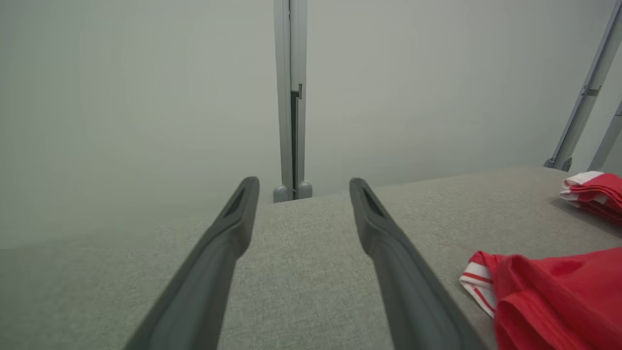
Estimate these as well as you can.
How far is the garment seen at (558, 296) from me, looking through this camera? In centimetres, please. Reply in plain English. In this image, the depth of the garment seen at (558, 296) is roughly 15.6 centimetres.
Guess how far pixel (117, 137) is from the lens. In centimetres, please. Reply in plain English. The z-distance from the camera to pixel (117, 137) is 49.8 centimetres.
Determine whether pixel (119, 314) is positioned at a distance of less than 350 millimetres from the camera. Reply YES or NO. YES.
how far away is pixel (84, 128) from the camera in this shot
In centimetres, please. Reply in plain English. From the lens, pixel (84, 128) is about 47.5 centimetres away.
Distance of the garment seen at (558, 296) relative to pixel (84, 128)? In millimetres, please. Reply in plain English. A straight line from pixel (84, 128) to the garment seen at (558, 296) would be 743 millimetres long.
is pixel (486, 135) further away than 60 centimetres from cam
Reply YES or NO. YES.
